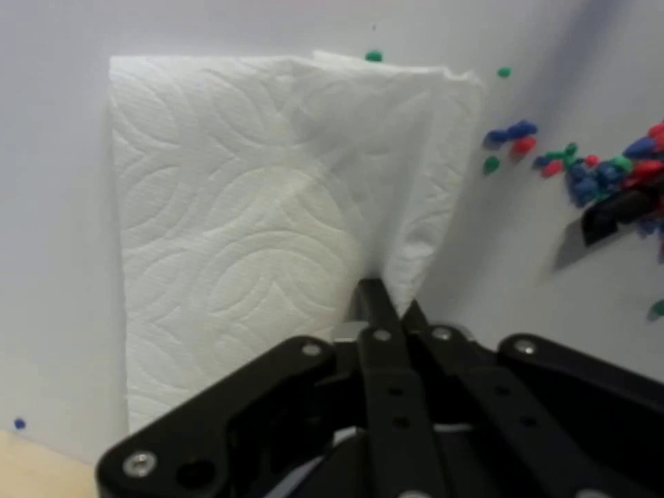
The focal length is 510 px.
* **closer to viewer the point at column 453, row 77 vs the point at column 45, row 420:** the point at column 453, row 77
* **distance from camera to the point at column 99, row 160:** 157 millimetres
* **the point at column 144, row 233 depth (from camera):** 158 millimetres
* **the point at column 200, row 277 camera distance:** 162 millimetres
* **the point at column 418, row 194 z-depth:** 147 millimetres
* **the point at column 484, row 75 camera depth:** 155 millimetres
